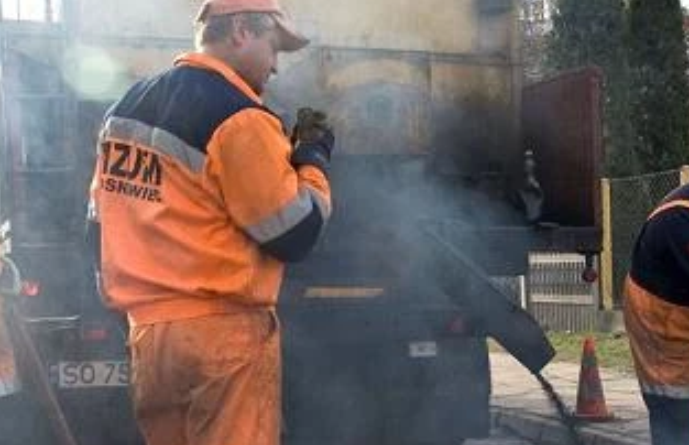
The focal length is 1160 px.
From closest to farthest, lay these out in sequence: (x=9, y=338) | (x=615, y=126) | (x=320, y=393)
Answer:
(x=9, y=338)
(x=320, y=393)
(x=615, y=126)

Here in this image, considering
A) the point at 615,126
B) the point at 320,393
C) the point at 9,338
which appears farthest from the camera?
the point at 615,126

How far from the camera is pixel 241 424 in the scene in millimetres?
2920

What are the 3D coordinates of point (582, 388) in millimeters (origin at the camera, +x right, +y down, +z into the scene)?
(1452, 1014, 7025)

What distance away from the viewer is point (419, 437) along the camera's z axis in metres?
5.81

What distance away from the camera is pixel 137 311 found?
3.07m

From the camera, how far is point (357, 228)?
544 centimetres

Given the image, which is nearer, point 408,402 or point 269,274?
point 269,274

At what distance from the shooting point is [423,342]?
18.4 ft

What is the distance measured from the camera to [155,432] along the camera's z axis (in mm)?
3113

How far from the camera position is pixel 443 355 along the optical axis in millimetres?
5703

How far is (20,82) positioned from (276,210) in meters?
2.90

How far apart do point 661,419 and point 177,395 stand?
241 centimetres

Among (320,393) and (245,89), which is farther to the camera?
(320,393)

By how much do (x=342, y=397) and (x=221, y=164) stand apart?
2809mm

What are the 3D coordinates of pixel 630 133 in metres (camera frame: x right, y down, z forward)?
(4.56, -1.42, 18.51)

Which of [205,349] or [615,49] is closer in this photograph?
[205,349]

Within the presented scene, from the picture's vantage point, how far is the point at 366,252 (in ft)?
17.6

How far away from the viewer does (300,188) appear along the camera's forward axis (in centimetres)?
301

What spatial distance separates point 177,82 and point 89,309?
2.41 metres

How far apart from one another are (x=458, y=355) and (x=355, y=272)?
2.54 ft

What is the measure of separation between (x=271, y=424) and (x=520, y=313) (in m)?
2.32

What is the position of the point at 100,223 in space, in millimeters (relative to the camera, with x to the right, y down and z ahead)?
(-682, 4, 3281)
